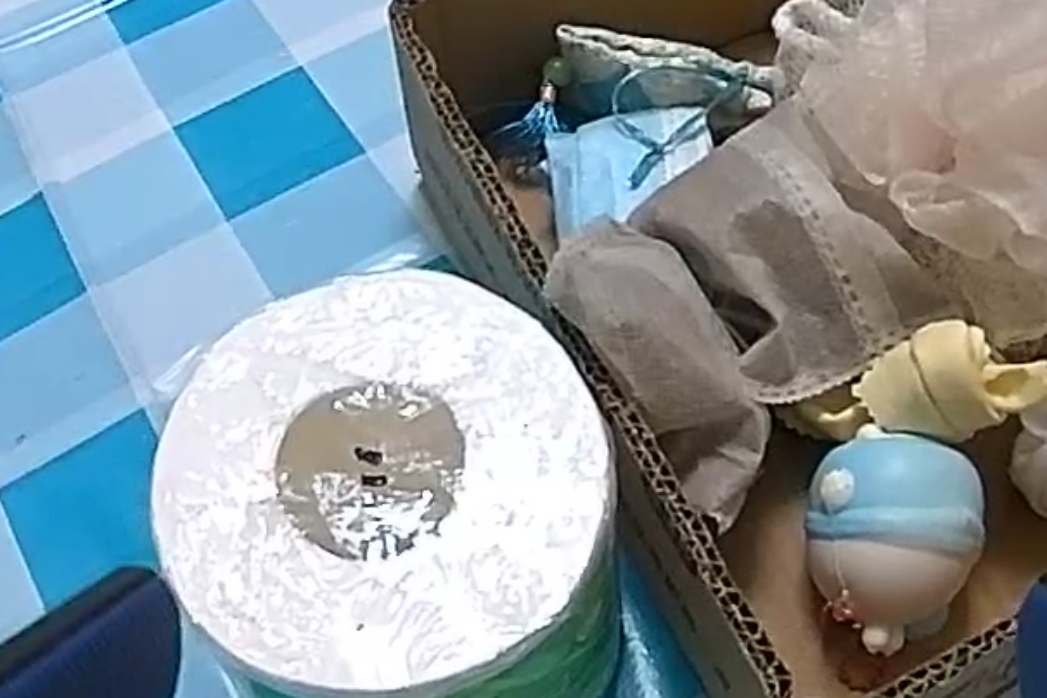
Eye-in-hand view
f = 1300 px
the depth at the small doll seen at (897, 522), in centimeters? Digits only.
30.5
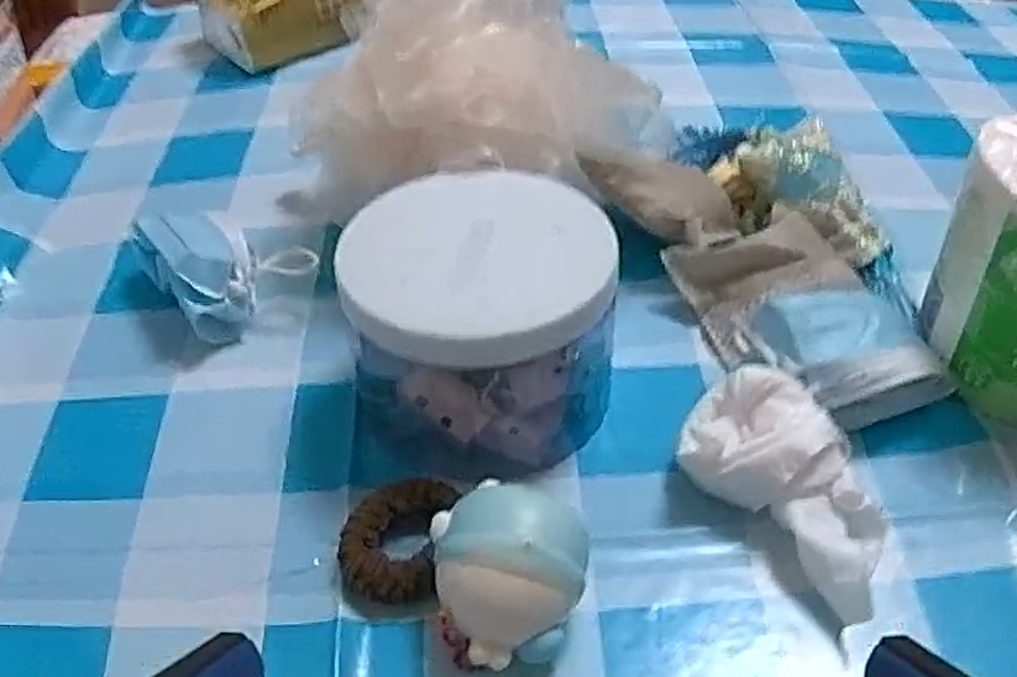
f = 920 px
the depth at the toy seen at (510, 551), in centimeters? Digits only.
26.5
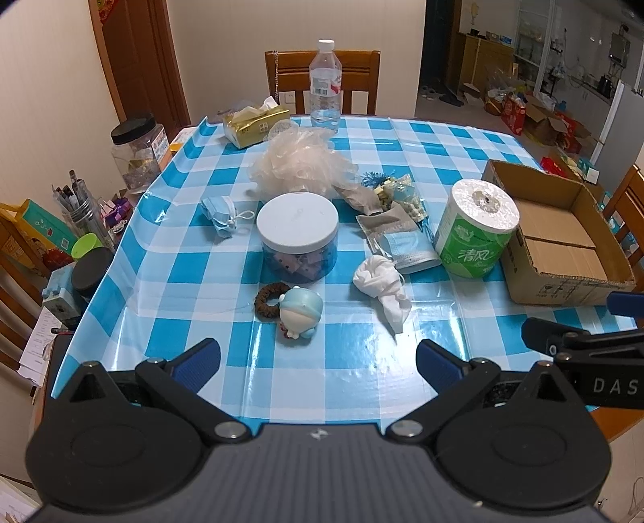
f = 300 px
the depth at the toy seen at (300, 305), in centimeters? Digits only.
31.7
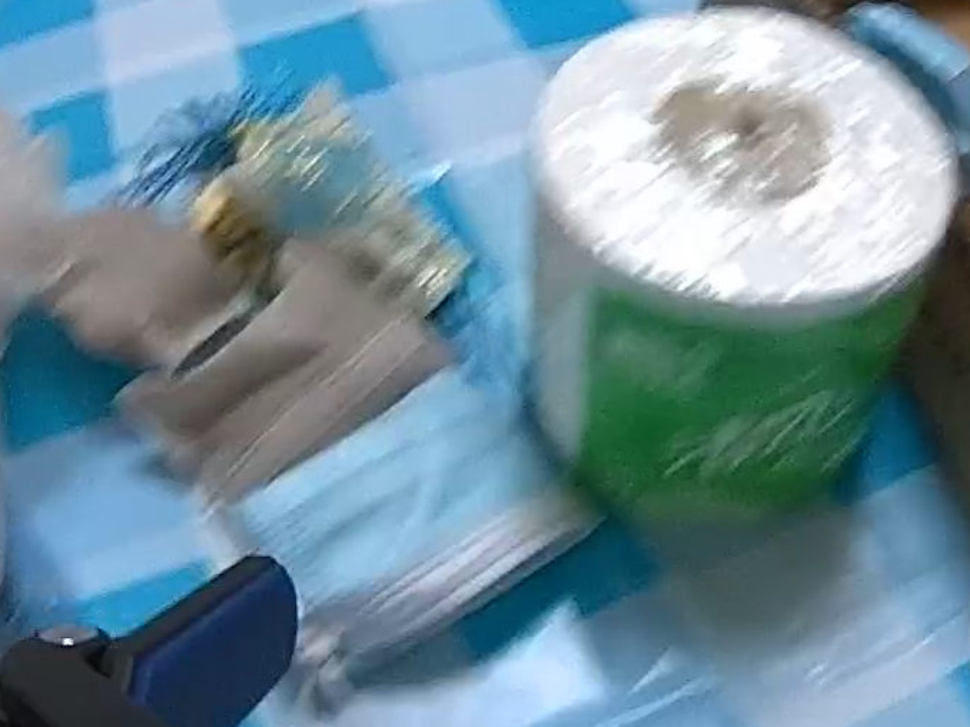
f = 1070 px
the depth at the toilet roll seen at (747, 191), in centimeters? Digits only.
23.3
